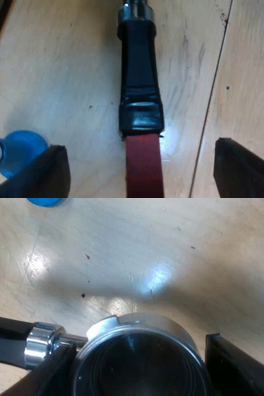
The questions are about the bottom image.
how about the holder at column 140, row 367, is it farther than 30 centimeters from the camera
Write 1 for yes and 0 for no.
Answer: 0
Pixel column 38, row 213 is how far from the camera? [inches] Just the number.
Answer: 9.9
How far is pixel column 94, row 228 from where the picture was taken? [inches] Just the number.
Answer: 9.6
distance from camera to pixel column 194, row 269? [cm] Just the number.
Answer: 23.0
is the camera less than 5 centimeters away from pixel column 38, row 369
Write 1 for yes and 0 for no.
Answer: 0
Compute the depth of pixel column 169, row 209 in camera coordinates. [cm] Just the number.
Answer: 22.7
